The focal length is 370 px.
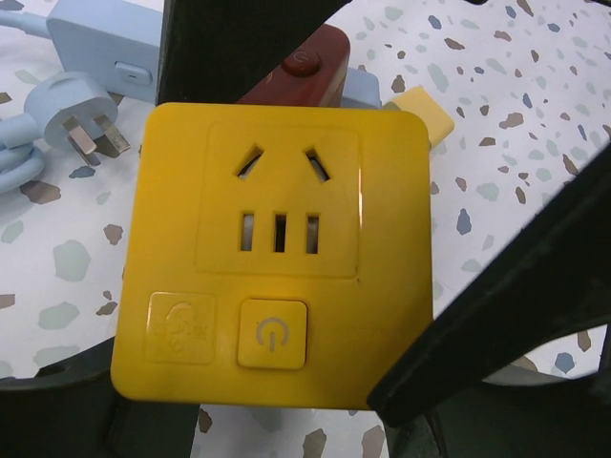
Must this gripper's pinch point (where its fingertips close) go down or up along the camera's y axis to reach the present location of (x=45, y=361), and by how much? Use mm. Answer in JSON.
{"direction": "down", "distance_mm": 32}

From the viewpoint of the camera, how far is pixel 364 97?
0.660 feet

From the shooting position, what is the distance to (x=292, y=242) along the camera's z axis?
71mm

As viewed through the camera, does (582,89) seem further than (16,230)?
Yes

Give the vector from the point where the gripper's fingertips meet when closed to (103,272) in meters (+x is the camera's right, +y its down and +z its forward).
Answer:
(-0.092, -0.005, 0.030)

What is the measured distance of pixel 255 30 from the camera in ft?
0.315

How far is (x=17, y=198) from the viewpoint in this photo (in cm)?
17.9

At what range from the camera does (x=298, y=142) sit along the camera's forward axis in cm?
7.5

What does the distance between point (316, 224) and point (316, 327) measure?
0.064ft

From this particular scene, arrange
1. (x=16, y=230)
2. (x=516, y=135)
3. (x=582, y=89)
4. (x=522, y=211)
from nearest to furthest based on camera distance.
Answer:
(x=16, y=230) < (x=522, y=211) < (x=516, y=135) < (x=582, y=89)

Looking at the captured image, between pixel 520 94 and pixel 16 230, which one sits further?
pixel 520 94

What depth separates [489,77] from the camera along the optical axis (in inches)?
12.29

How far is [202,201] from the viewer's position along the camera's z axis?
0.072 metres

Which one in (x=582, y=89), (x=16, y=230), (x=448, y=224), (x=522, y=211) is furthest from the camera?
(x=582, y=89)

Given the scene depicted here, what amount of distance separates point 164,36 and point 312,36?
0.070 m

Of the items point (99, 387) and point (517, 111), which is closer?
point (99, 387)

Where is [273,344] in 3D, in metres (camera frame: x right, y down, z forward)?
(-0.007, 0.020, 0.066)

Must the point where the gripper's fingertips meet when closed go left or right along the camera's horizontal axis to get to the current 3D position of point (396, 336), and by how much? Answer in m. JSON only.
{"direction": "right", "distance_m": 0.024}

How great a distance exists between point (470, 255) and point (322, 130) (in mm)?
198

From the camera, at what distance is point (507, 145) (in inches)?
11.37

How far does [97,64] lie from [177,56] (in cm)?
13.8

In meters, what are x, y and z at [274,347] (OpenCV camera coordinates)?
(-0.007, 0.021, 0.066)

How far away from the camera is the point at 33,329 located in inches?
6.39

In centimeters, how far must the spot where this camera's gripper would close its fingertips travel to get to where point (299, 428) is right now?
7.7

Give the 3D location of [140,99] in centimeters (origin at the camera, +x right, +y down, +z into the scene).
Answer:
(-9.9, -7.7, 21.5)

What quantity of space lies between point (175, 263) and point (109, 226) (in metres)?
0.140
